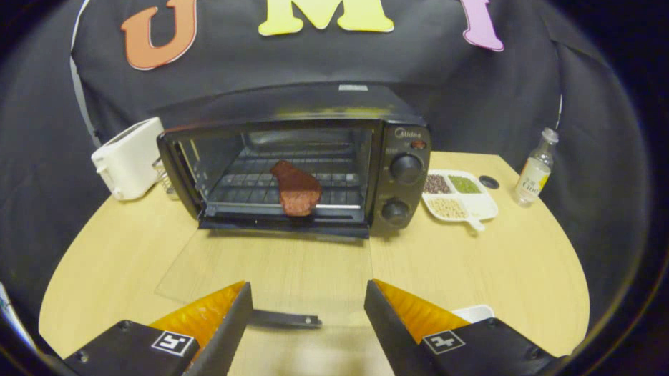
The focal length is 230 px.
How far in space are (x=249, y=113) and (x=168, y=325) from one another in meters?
0.270

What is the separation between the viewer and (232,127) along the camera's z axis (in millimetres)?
239

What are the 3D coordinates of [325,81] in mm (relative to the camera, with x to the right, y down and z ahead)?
(-16, -333, 563)

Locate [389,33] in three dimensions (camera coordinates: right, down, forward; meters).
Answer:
(0.169, -0.493, 0.482)

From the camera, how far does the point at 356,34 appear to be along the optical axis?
0.488m

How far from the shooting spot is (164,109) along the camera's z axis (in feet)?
1.746

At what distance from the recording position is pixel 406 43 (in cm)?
49.7

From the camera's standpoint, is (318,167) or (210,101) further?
(210,101)

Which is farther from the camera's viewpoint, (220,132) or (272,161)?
(272,161)

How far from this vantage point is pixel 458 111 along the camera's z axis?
24.34 inches

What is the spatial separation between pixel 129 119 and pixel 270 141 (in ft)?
1.856

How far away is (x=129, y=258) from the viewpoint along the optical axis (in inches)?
10.46

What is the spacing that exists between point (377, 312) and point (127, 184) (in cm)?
59.4

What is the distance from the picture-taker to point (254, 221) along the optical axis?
1.078 feet

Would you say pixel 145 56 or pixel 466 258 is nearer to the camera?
pixel 466 258

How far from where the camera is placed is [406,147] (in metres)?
0.238

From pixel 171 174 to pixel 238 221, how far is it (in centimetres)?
13.5
